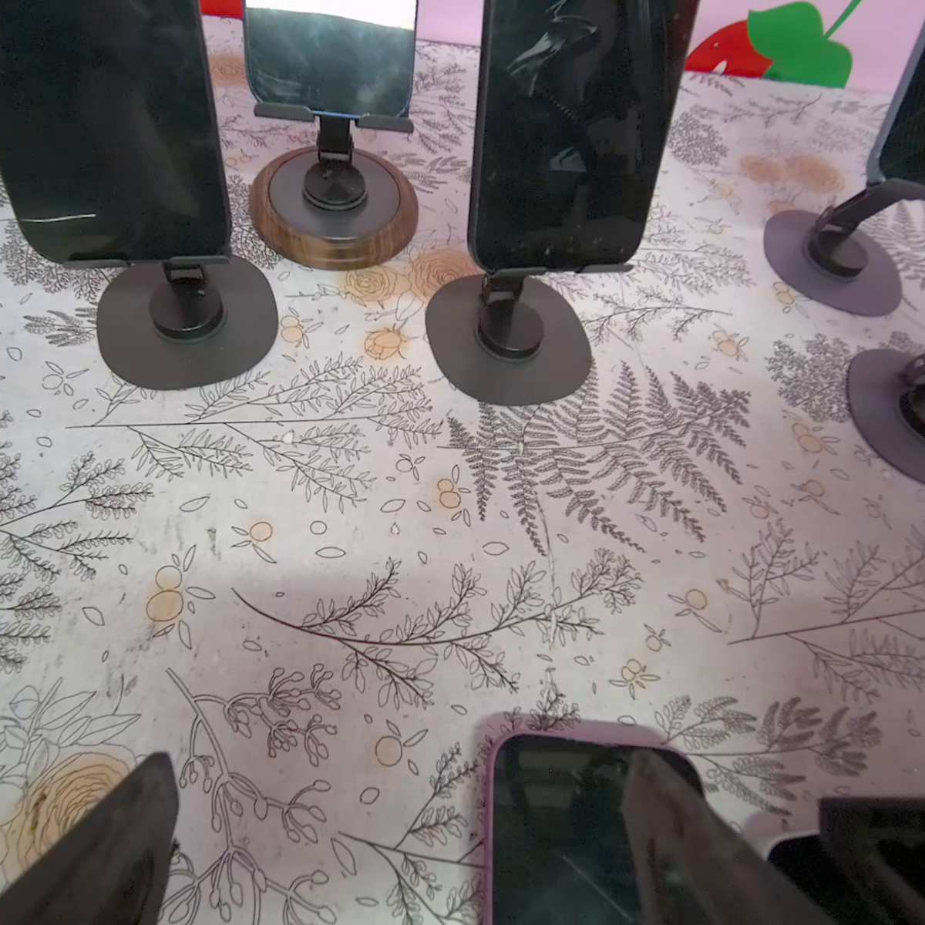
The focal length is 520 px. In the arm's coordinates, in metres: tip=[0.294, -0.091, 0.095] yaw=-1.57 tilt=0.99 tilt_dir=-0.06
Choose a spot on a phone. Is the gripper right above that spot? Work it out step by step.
Phone: at (89, 75)
Spot straight below the gripper: (377, 793)
Gap right in the image ≈ -0.098 m
Gap up in the image ≈ 0.183 m
Image right, in the arm's axes = (cos(yaw), sin(yaw)) = (cos(-1.57), sin(-1.57)) = (0.001, -1.000)
Image up, in the arm's axes = (-sin(yaw), cos(yaw)) = (1.000, 0.001)
Move = gap right × image right + gap up × image up = -0.098 × (0.001, -1.000) + 0.183 × (1.000, 0.001) = (0.183, 0.098) m
Goal = tip + move = (0.294, -0.091) + (0.183, 0.098) = (0.477, 0.007) m
Distance to move = √(0.183² + 0.098²) = 0.208 m
Lined up (within 0.02 m)? 0.208 ≥ 0.02, so no
